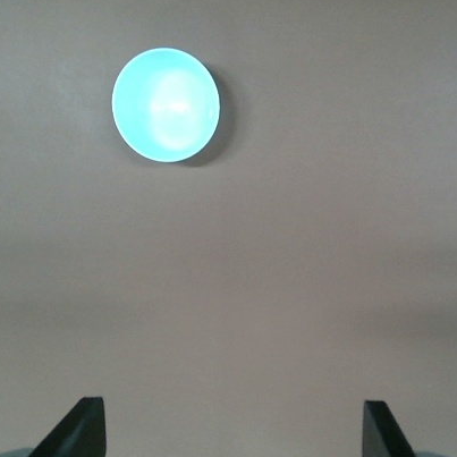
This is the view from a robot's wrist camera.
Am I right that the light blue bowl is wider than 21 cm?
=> No.
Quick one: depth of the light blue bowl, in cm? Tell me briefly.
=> Approximately 51.1 cm.
